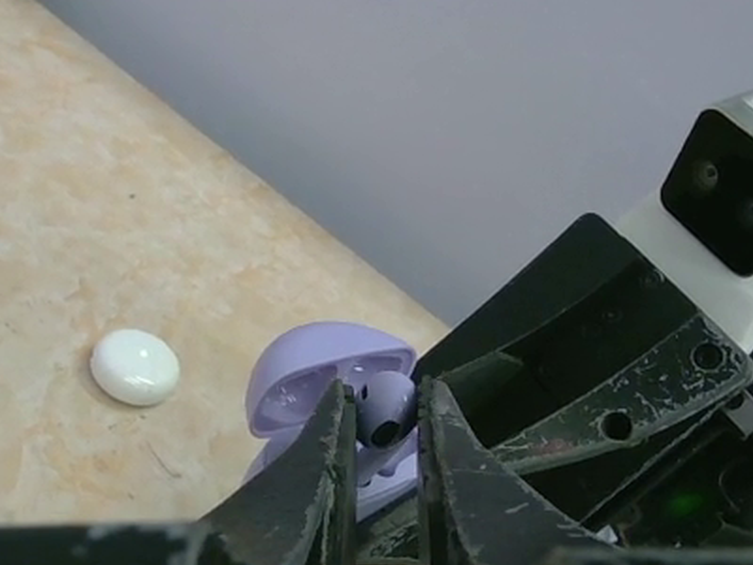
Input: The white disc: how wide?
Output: 4.8 centimeters.
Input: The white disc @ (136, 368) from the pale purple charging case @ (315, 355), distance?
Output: 27.5 centimeters.
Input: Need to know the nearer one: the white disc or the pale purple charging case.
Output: The pale purple charging case.
